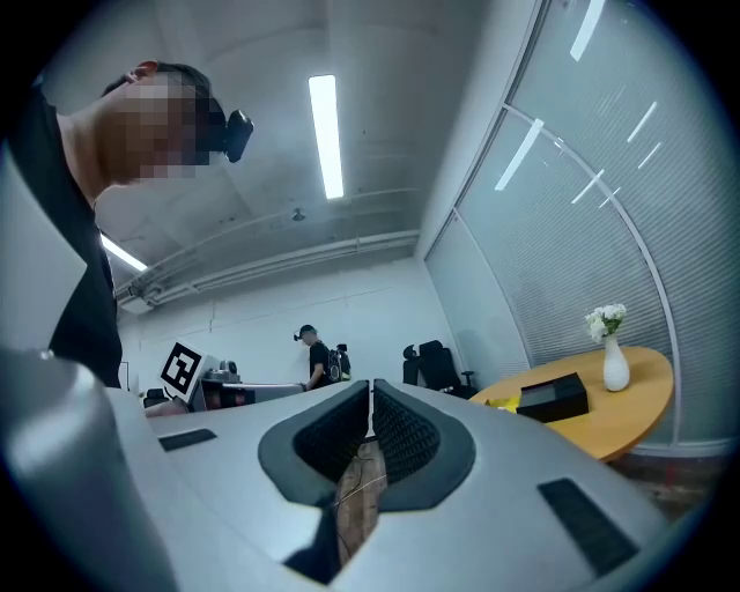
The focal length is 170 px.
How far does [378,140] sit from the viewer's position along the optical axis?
1878 mm

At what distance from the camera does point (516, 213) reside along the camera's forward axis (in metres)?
1.006

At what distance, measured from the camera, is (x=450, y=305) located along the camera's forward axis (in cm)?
224.1

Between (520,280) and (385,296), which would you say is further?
(385,296)

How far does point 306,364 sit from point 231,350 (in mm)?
1345

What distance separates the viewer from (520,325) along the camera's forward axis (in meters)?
1.184

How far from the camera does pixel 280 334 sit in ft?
8.064

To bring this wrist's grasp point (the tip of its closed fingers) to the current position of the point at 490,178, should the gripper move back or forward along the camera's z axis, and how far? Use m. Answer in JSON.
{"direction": "forward", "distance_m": 1.012}

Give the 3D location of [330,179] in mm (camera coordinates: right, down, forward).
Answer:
(-409, -1159, 1552)

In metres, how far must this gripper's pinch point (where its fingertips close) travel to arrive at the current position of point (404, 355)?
2.250

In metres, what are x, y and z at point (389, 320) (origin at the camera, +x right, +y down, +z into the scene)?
(0.272, 0.388, 2.569)

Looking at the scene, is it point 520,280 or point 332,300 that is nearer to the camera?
point 520,280

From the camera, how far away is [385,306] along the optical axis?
264.6 cm

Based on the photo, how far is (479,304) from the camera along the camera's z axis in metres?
1.674

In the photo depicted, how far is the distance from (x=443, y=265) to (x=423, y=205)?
904 mm

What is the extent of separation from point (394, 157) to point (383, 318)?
94.24 inches

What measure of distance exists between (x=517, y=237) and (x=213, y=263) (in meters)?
4.436

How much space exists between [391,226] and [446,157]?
155.6 cm

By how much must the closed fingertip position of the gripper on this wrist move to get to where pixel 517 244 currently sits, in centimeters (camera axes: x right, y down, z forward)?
(112.8, -43.8, 97.3)

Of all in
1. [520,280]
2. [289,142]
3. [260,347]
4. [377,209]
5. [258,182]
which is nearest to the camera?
[520,280]

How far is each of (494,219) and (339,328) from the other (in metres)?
2.291

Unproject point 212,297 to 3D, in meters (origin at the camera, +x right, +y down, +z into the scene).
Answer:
(-3.014, 0.055, 2.653)

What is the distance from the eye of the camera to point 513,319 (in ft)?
4.047

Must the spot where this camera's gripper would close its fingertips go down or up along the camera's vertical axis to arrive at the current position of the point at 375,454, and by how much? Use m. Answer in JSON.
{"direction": "down", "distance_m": 1.790}

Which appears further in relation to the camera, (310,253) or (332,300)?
(332,300)

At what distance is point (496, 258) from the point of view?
1329mm

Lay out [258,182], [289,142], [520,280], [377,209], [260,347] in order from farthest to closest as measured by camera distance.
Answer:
[377,209], [260,347], [258,182], [289,142], [520,280]
